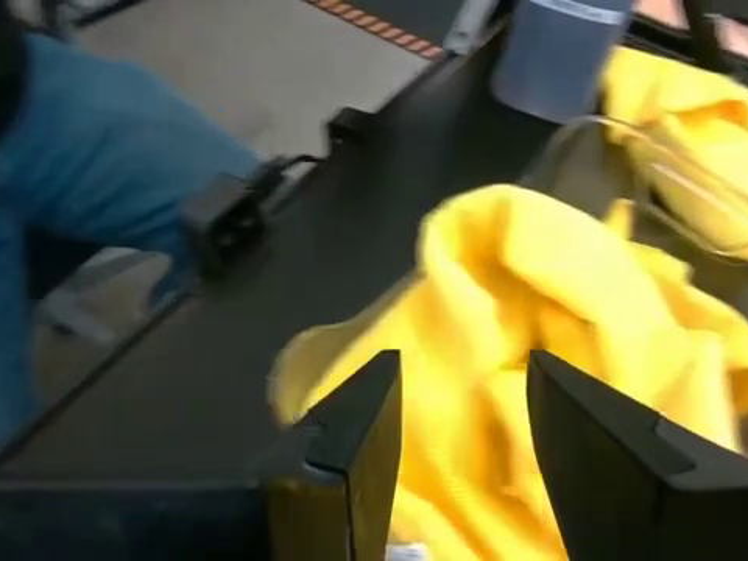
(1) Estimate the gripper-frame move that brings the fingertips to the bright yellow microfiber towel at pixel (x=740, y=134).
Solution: Right: 24.7 cm, then up: 2.6 cm, then forward: 32.4 cm
